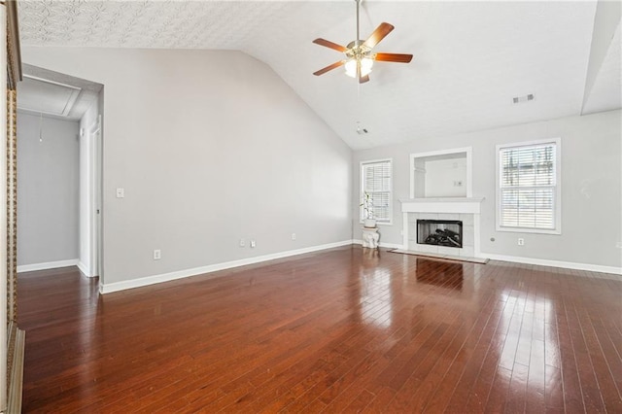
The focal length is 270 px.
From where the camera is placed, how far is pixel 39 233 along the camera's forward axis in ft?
14.9

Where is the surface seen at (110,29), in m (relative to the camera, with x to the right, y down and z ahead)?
(-2.18, -1.92, 2.97)

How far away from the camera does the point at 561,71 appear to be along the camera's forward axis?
13.0ft

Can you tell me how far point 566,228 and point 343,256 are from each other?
3931mm

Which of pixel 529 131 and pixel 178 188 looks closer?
pixel 178 188

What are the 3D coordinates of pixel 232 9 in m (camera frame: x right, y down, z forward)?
(-0.97, -2.44, 3.38)

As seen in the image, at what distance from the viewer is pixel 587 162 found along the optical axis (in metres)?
4.57

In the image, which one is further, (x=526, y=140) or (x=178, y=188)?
(x=526, y=140)

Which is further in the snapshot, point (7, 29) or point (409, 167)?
point (409, 167)

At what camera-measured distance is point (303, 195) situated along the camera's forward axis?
608 cm

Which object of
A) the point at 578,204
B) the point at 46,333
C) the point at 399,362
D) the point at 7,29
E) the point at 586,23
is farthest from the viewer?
the point at 578,204

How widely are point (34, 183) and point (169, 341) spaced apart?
171 inches

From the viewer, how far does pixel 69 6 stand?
2.45 meters

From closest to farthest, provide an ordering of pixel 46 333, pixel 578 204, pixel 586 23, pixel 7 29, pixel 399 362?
pixel 7 29 → pixel 399 362 → pixel 46 333 → pixel 586 23 → pixel 578 204

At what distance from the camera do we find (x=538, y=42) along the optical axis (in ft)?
11.9

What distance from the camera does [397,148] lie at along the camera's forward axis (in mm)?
6816

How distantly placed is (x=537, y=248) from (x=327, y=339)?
4.89 metres

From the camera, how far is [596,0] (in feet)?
9.82

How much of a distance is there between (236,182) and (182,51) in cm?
208

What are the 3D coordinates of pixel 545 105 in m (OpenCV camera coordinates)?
(3.95, -1.71, 4.61)

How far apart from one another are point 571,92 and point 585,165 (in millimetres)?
1259

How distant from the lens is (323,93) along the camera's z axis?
578 cm

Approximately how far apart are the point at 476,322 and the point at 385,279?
4.95 feet
